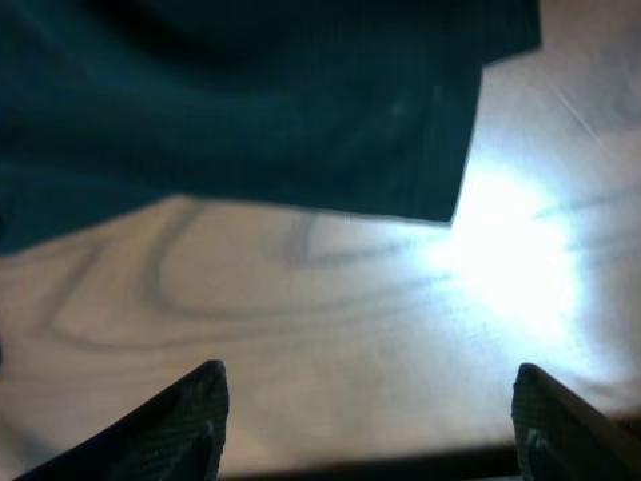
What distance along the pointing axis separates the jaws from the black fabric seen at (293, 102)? 0.100 m
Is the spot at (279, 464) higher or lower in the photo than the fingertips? lower
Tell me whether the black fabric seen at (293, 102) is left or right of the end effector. left
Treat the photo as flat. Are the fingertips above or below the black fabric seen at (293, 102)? below
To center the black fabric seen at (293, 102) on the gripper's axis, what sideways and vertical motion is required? left by 0.030 m and up by 0.050 m
